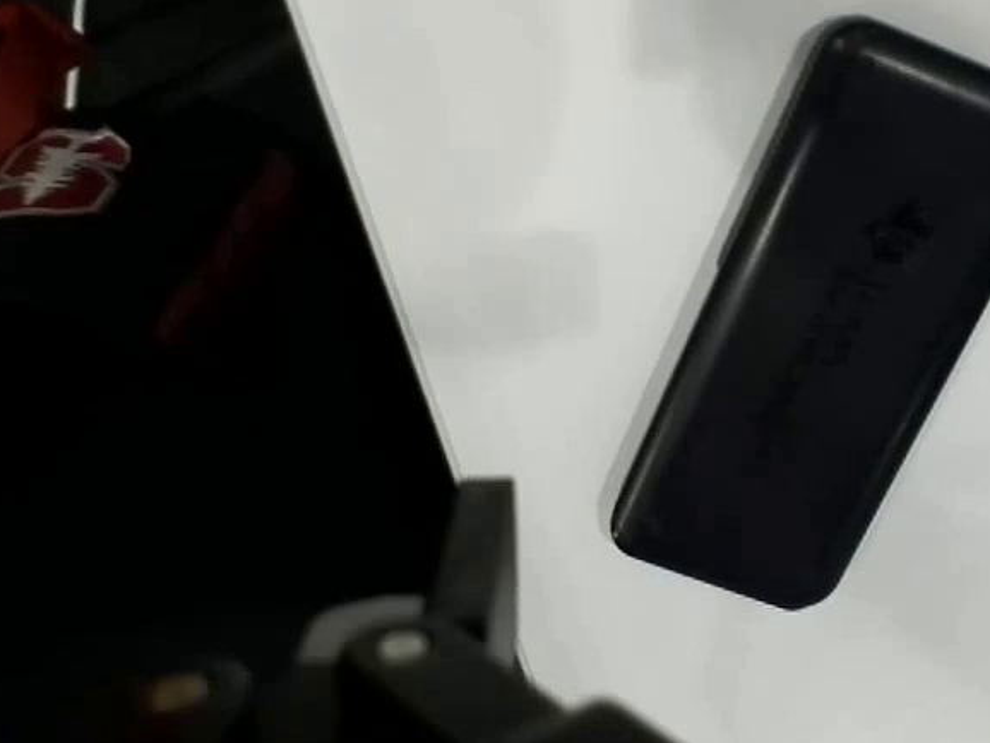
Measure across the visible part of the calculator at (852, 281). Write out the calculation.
Physical span ≈ 19.1 cm
Edge pixels: (721, 585), (951, 53)
Apparent span = √((951 − 721)² + (585 − 53)²) = 580 px
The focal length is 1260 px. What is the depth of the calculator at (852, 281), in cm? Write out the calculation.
Depth = focal length × physical span ÷ apparent span = 1260 × 19.1 ÷ 580 = 41.5 cm
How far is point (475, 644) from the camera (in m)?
0.119
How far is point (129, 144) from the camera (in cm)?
56.9
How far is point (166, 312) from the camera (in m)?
0.483
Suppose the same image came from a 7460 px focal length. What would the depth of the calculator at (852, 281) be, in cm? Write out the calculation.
Depth = focal length × physical span ÷ apparent span = 7460 × 19.1 ÷ 580 = 245.7 cm
